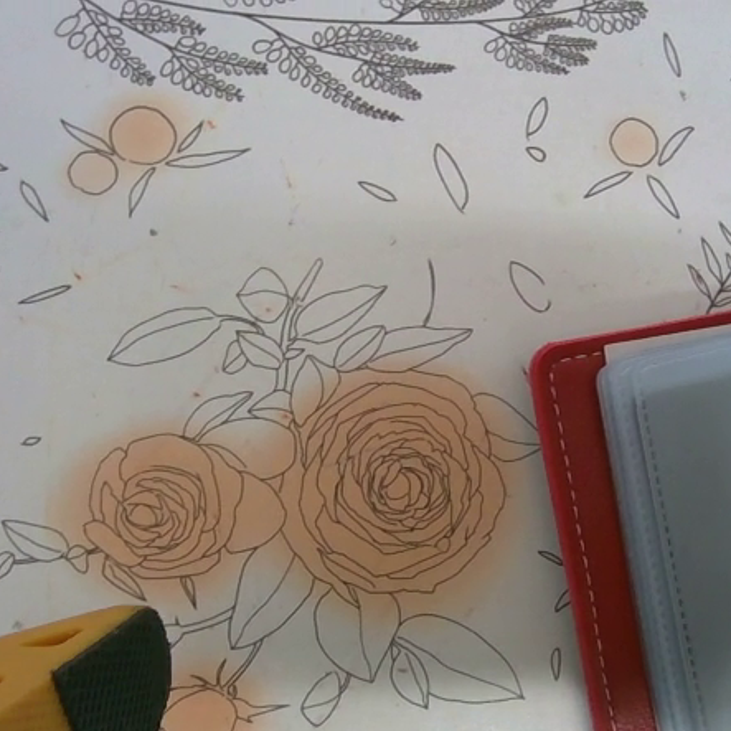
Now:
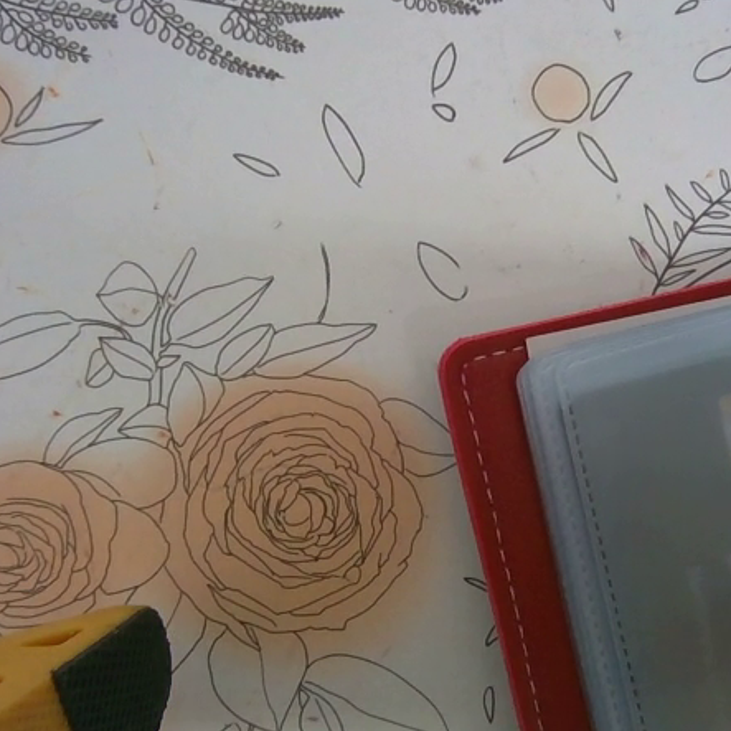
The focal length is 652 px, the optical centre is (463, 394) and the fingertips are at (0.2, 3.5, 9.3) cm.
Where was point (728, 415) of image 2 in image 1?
out of view
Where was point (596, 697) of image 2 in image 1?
[654, 654]
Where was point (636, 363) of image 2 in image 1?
[697, 369]
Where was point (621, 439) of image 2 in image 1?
[684, 432]
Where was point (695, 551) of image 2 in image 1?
out of view
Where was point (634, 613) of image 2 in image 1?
[691, 580]
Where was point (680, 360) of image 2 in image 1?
out of view
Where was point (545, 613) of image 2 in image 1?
[612, 579]
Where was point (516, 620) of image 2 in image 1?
[588, 586]
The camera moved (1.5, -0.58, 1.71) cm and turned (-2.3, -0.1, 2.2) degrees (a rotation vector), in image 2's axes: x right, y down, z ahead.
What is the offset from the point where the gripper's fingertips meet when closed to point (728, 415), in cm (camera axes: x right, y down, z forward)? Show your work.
Match in image 1: out of view, so can't triangulate
Estimated depth ≈ 9.2 cm
Right of the camera = (x − centre x) × depth ÷ focal length = (728 − 463) × 9.2 ÷ 652 = 3.7 cm
Down from the camera = (y − centre y) × depth ÷ focal length = (415 − 394) × 9.2 ÷ 652 = 0.3 cm
Offset = (right, down, depth) − fingertips = (3.7, 0.3, 9.2) − (0.2, 3.5, 9.3) = (3.5, -3.2, -0.1) cm
Between the fingers? no
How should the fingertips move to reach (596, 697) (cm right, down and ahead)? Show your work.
Match in image 1: (654, 654)
Lens distortion: small
With the camera's turn undone = (654, 654) rotated by (2.3, 0.1, -2.2) degrees = (662, 617)
Parallax in y = 617 − 697 = -80 px
Pixels from centre = 617 − 394 = 223 px
Depth = (focal length × move down − pixels from centre × move ahead) ÷ parallax = (652 × (-0.58) − 223 × 1.71) ÷ (-80) = (-378.16 − 381.33) ÷ (-80) = -759.49 ÷ (-80) = 9.5 cm
Right of the camera = (x − centre x) × depth ÷ focal length = (596 − 463) × 9.5 ÷ 652 = 1.9 cm
Down from the camera = (y − centre y) × depth ÷ focal length = (697 − 394) × 9.5 ÷ 652 = 4.4 cm
Offset = (right, down, depth) − fingertips = (1.9, 4.4, 9.5) − (0.2, 3.5, 9.3) = (1.7, 0.9, 0.2) cm
Between the fingers? yes
